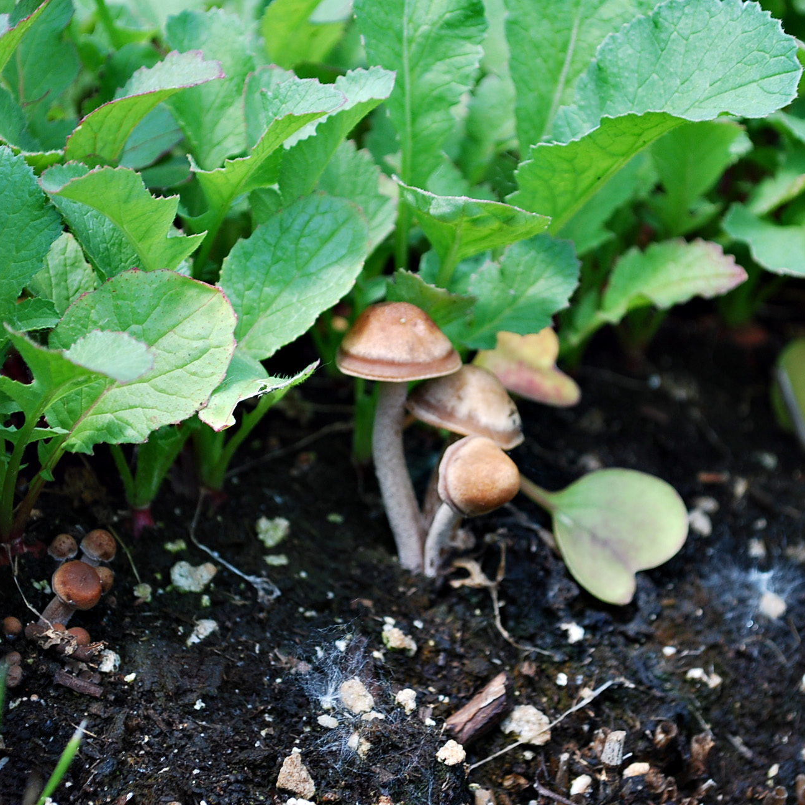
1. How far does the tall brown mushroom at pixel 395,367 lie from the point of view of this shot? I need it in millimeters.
roughly 150 millimeters
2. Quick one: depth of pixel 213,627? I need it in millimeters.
roughly 155 millimeters
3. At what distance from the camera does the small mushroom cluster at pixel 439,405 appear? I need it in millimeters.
roughly 160 millimeters
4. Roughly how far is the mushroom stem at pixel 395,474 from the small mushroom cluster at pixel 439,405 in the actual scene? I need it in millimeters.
roughly 14 millimeters
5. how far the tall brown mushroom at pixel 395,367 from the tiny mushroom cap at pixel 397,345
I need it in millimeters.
roughly 3 millimeters
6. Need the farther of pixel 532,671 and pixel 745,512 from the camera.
pixel 745,512
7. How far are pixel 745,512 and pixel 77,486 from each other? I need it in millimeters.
roughly 108 millimeters
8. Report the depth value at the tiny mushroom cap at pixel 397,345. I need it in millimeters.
roughly 150 millimeters
